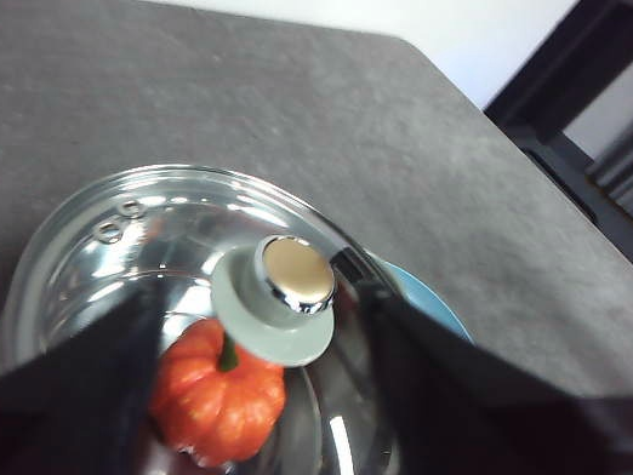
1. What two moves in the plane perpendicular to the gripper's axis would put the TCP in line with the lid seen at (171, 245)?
6.2 cm to the left and 9.5 cm down
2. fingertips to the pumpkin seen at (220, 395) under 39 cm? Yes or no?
yes
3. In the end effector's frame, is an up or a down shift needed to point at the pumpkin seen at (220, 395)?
down
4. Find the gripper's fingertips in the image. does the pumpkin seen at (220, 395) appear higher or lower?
lower
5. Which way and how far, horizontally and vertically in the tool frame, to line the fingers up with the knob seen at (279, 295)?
0.7 cm to the right and 6.3 cm down
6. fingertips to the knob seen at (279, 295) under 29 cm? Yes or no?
yes
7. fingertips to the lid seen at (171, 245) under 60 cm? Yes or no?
yes
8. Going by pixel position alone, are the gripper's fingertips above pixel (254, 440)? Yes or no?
yes
